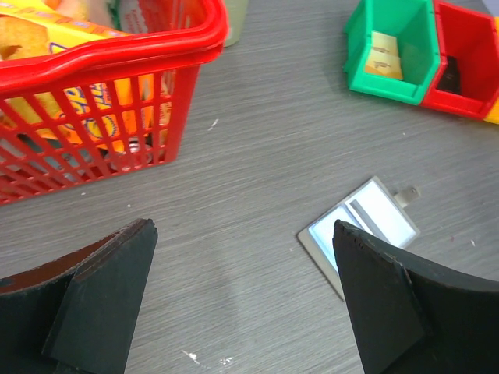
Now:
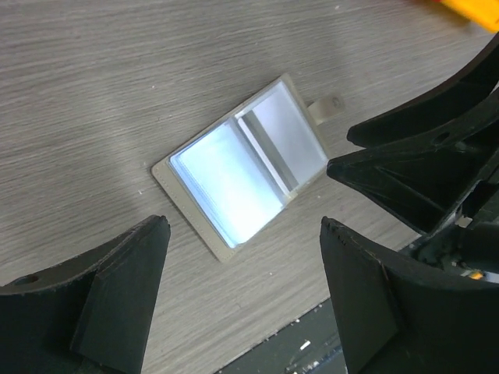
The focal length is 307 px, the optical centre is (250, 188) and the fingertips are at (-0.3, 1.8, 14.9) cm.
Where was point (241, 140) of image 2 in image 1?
[351, 218]
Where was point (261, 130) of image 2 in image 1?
[363, 212]
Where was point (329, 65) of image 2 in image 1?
[405, 169]
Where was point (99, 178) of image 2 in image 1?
[268, 240]
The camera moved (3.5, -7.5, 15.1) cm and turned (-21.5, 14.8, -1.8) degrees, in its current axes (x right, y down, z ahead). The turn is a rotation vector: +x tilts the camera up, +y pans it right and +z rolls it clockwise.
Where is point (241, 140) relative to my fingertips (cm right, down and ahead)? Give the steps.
Match in image 1: (351, 218)
Lens distortion: small
Without the rotation = (351, 218) rotated by (21.5, -14.8, 1.8) degrees = (270, 103)
Disparity in y = 103 - 140 = -37 px
Pixels from centre = 103 - 188 = -85 px
Depth = (focal length · move down - pixels from centre · move ahead) / disparity = (307 · (-7.5) - (-85) · 15.1) / (-37) = (-2302.5 - (-1283.5)) / (-37) = -1019 / (-37) = 27.5 cm
Right of the camera = (x - centre x) · depth / focal length = (241 - 250) · 27.5 / 307 = -0.8 cm
Down from the camera = (y - centre y) · depth / focal length = (140 - 188) · 27.5 / 307 = -4.3 cm
Offset = (right, down, depth) - fingertips = (-0.8, -4.3, 27.5) - (-0.3, 1.8, 14.9) = (-0.5, -6.1, 12.6) cm
Between the fingers? no
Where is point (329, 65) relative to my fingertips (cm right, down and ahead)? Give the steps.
Match in image 1: (405, 169)
Lens distortion: small
Without the rotation = (405, 169) rotated by (21.5, -14.8, 1.8) degrees = (326, 56)
Disparity in y = 56 - 65 = -9 px, too small to triangulate
Depth ≈ 32.2 cm
Right of the camera ≈ 8.4 cm
Down from the camera ≈ -13.0 cm
Offset = (right, down, depth) - fingertips = (8.4, -13.0, 32.2) - (-0.3, 1.8, 14.9) = (8.7, -14.8, 17.3) cm
Between the fingers? no
